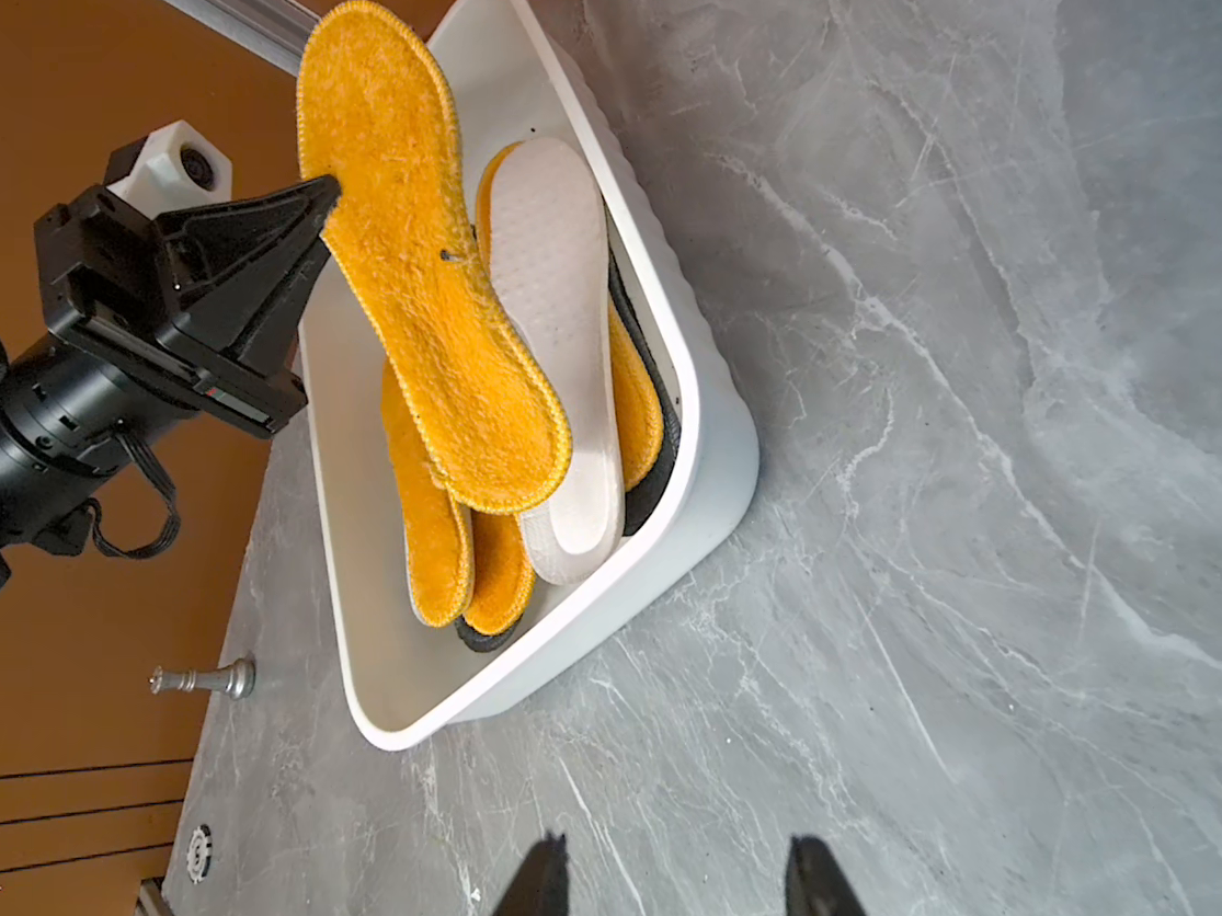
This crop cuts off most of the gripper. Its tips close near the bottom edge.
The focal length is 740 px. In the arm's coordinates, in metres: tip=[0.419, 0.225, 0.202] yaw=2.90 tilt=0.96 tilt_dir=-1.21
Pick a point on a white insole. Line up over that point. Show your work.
White insole: at (564, 331)
Going straight down, the gripper lands at: (1050, 770)
Gap right in the image ≈ -0.193 m
Gap up in the image ≈ 0.182 m
Image right, in the arm's axes = (cos(yaw), sin(yaw)) = (cos(2.90), sin(2.90)) = (-0.971, 0.239)
Image up, in the arm's axes = (-sin(yaw), cos(yaw)) = (-0.239, -0.971)
Move = gap right × image right + gap up × image up = -0.193 × (-0.971, 0.239) + 0.182 × (-0.239, -0.971) = (0.144, -0.223) m
Target = tip + move = (0.419, 0.225) + (0.144, -0.223) = (0.563, 0.002) m
Distance to move = √(0.144² + (-0.223)²) = 0.265 m
Lined up to begin with (within 0.02 m)? 0.265 ≥ 0.02, so no
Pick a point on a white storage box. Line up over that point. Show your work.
White storage box: at (723, 464)
Going straight down, the gripper lands at: (1050, 770)
Gap right in the image ≈ -0.093 m
Gap up in the image ≈ 0.100 m
Image right, in the arm's axes = (cos(yaw), sin(yaw)) = (cos(2.90), sin(2.90)) = (-0.971, 0.239)
Image up, in the arm's axes = (-sin(yaw), cos(yaw)) = (-0.239, -0.971)
Move = gap right × image right + gap up × image up = -0.093 × (-0.971, 0.239) + 0.100 × (-0.239, -0.971) = (0.066, -0.119) m
Target = tip + move = (0.419, 0.225) + (0.066, -0.119) = (0.485, 0.106) m
Distance to move = √(0.066² + (-0.119)²) = 0.136 m
Lined up to begin with (within 0.02 m)? 0.136 ≥ 0.02, so no
